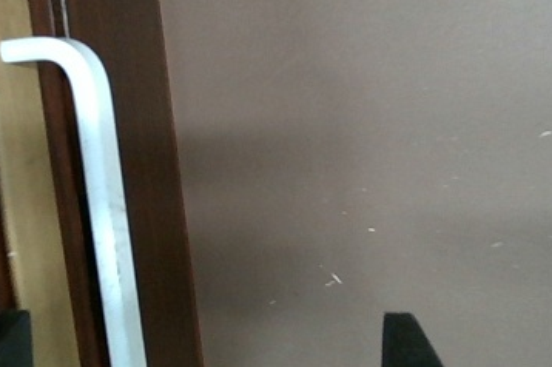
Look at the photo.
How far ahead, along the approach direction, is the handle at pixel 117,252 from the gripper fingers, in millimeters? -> About 35 millimeters
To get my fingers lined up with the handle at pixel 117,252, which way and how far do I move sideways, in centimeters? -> Left by 3.1 centimeters
